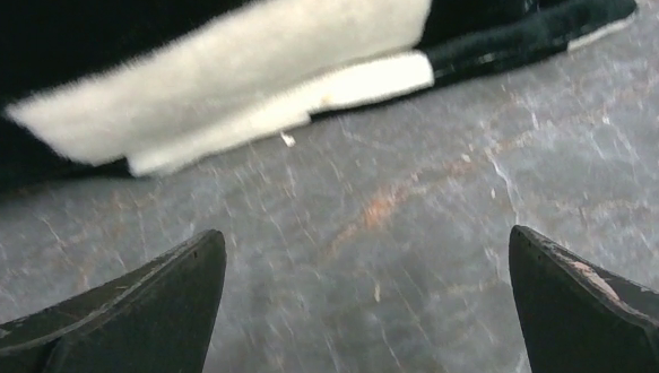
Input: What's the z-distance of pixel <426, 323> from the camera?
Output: 19.0 centimetres.
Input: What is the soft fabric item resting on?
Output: a grey stone-like surface
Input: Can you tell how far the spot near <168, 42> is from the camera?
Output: 15.9 centimetres.
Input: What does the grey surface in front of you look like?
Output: mottled stone with faint veins
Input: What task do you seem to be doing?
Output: I seem to be reaching toward a piece of dark and white fabric, perhaps to pick it up or fold it.
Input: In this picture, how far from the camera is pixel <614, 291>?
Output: 9.1 centimetres.
